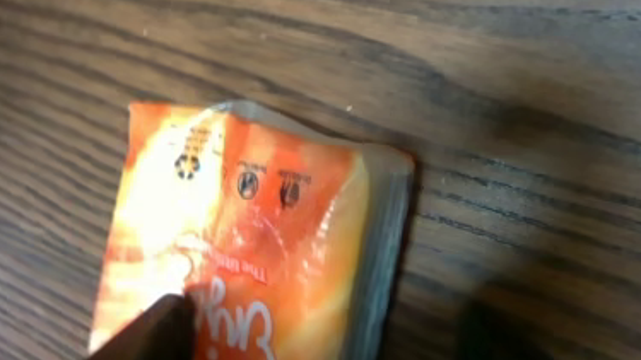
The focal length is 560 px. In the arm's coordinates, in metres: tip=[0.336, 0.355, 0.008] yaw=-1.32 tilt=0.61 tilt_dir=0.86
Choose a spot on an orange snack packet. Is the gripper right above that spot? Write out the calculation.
Orange snack packet: at (260, 210)
Going straight down, the gripper lands at: (329, 325)
Error right in the image ~ -0.008 m
Error up in the image ~ 0.020 m
Image right, in the arm's axes = (cos(yaw), sin(yaw)) = (cos(-1.32), sin(-1.32)) = (0.248, -0.969)
Image up, in the arm's axes = (-sin(yaw), cos(yaw)) = (0.969, 0.248)
Move = error right * image right + error up * image up = -0.008 * (0.248, -0.969) + 0.020 * (0.969, 0.248) = (0.017, 0.013) m
New position = tip + move = (0.336, 0.355) + (0.017, 0.013) = (0.353, 0.368) m
Distance to move = sqrt(0.017**2 + 0.013**2) = 0.021 m
Lined up (within 0.02 m)? 0.021 >= 0.02, so no
